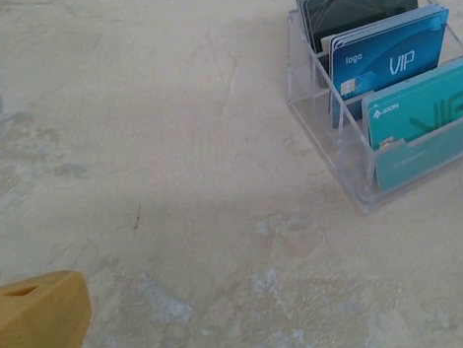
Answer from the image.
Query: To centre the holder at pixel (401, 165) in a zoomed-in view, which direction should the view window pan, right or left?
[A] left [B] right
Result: [B]
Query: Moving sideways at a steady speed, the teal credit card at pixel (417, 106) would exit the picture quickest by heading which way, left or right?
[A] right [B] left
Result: [A]
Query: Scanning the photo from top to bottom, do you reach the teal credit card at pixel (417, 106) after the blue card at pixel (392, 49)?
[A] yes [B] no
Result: [A]
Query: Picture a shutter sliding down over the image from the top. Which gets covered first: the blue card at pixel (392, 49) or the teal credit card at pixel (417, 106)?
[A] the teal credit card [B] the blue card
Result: [B]
